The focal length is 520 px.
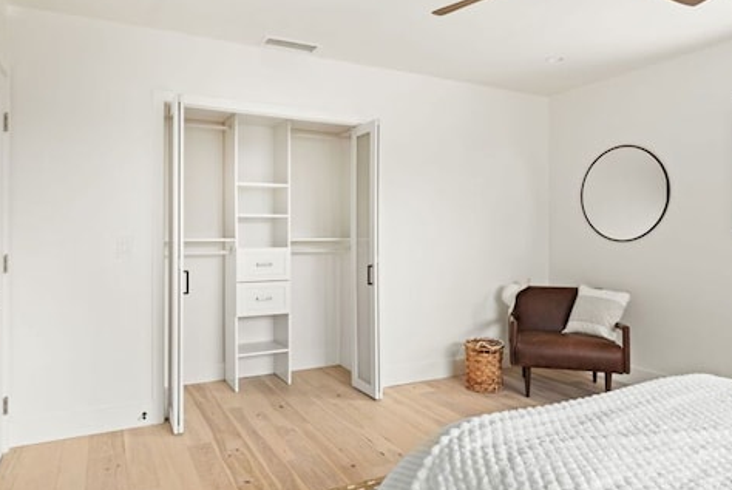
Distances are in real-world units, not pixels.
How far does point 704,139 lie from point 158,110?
12.5 feet

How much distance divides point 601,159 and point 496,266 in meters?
1.29

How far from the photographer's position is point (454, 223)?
4.56 m

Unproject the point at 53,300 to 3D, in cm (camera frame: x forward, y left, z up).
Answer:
(307, 187, -33)

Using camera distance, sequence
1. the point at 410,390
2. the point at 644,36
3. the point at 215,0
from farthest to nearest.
1. the point at 410,390
2. the point at 644,36
3. the point at 215,0

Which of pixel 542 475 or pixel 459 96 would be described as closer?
pixel 542 475

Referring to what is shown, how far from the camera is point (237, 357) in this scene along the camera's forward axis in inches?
152

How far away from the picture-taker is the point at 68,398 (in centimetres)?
310

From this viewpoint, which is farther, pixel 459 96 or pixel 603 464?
pixel 459 96

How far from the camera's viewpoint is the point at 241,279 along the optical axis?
389 centimetres

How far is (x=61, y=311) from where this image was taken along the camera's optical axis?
3092mm

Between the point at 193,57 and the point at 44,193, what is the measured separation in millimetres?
1285

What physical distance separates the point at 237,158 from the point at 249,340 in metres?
1.52

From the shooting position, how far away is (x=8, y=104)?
2.89 meters

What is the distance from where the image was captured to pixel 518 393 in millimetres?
4025

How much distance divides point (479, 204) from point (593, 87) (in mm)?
1419

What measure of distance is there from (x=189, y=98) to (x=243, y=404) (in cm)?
214

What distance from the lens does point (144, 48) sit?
3.29 metres

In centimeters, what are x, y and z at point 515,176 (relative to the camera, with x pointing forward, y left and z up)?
(486, -140, 64)

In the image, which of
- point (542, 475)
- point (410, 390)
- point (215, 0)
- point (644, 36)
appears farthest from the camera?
point (410, 390)

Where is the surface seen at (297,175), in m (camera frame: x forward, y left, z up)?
(4.43, 0.60, 0.60)

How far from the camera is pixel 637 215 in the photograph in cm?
422

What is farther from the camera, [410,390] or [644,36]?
[410,390]
